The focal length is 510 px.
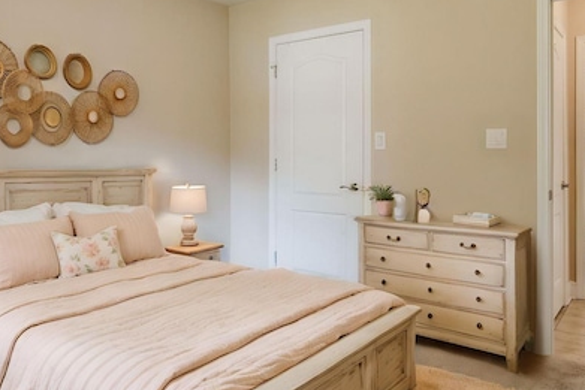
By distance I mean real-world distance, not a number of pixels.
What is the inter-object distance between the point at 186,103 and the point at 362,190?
1662mm

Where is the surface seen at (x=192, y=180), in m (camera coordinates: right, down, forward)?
(-0.88, -0.13, 4.41)

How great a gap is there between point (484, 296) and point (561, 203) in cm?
154

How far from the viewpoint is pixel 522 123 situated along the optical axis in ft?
11.2

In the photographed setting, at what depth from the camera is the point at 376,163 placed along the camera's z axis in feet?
13.1

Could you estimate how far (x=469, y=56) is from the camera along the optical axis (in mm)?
3566

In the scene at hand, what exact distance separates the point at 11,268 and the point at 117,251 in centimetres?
60

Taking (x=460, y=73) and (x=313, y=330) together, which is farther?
(x=460, y=73)

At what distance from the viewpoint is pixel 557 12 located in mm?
4020

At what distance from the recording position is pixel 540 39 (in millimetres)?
3311

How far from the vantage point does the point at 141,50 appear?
12.9 ft

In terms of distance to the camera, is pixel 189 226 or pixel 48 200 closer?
pixel 48 200

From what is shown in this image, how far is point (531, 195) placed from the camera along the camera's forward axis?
11.2 ft

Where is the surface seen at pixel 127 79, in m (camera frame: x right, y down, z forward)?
(-1.26, -0.88, 3.78)

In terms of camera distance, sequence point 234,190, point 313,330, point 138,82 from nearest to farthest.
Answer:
point 313,330 < point 138,82 < point 234,190

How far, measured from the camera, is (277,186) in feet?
14.9

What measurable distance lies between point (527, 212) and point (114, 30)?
3.15 m

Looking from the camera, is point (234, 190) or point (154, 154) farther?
point (234, 190)

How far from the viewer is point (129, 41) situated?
12.5ft

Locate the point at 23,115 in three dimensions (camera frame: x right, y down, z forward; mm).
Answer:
(-1729, -508, 3131)

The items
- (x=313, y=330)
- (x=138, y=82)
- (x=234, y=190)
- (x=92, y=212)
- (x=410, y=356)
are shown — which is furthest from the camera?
(x=234, y=190)

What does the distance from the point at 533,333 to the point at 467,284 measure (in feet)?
2.06

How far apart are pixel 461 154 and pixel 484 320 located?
1113mm
